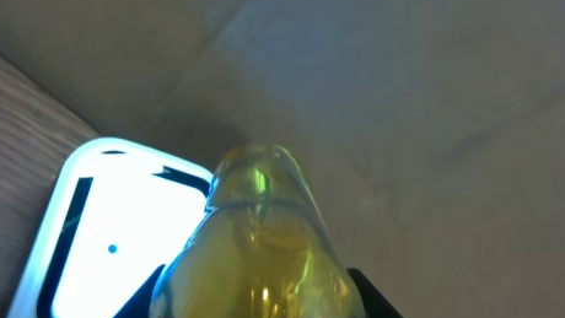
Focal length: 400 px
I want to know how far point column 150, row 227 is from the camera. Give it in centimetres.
Point column 150, row 227 sits about 20.0 centimetres away.

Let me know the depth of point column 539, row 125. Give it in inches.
8.3 inches.

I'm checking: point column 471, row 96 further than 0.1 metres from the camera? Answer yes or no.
Yes.

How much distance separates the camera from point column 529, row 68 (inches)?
Looks like 7.6 inches.

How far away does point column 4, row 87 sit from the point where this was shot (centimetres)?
That's 25.8 centimetres.

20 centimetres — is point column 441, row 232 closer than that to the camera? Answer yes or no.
No.

